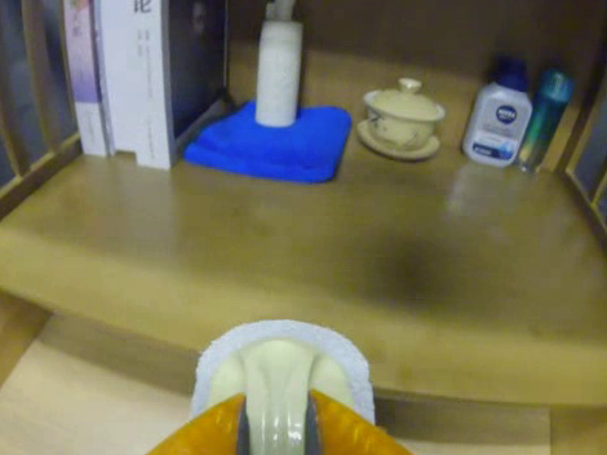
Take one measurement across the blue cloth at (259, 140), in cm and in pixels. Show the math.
Real span ≈ 13.7 cm
Opposite edges: (198, 136), (343, 146)
Span in pixels = sqrt((343 - 198)^2 + (146 - 136)^2) = 145 px
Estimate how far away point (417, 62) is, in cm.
39.5
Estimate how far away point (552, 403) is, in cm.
18.4
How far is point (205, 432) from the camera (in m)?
0.11
